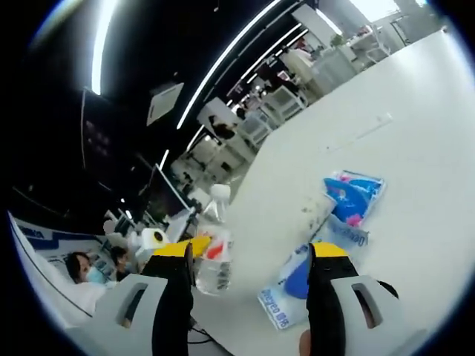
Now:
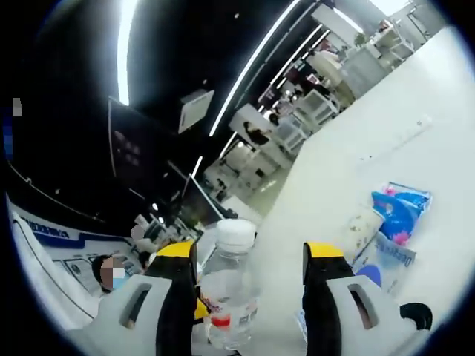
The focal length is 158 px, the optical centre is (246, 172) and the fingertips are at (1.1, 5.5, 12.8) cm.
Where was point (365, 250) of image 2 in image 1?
[319, 231]
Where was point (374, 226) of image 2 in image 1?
[326, 209]
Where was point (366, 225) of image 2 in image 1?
[316, 206]
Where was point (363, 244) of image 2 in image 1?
[316, 225]
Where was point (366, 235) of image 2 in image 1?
[318, 216]
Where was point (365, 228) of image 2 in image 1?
[316, 209]
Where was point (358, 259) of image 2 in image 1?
[313, 239]
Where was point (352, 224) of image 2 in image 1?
[303, 206]
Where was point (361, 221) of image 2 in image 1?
[312, 203]
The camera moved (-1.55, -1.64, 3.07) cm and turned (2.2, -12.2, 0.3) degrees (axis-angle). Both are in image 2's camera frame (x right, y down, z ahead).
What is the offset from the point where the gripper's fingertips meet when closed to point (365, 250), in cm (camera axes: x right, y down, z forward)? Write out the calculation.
Match in image 1: (319, 231)
Lens distortion: too large to triangulate
Depth ≈ 19.1 cm
Right of the camera ≈ 20.9 cm
Down from the camera ≈ 13.6 cm
From the fingertips = (right, down, depth) - fingertips = (20.9, 13.6, 19.1) - (1.1, 5.5, 12.8) = (19.8, 8.1, 6.3) cm
Would the fingertips close on that exact spot? no
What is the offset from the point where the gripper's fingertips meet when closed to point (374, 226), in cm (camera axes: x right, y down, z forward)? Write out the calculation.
Match in image 1: (326, 209)
Lens distortion: too large to triangulate
Depth ≈ 18.0 cm
Right of the camera ≈ 20.7 cm
Down from the camera ≈ 8.7 cm
From the fingertips = (right, down, depth) - fingertips = (20.7, 8.7, 18.0) - (1.1, 5.5, 12.8) = (19.6, 3.2, 5.2) cm
Would the fingertips close on that exact spot? no
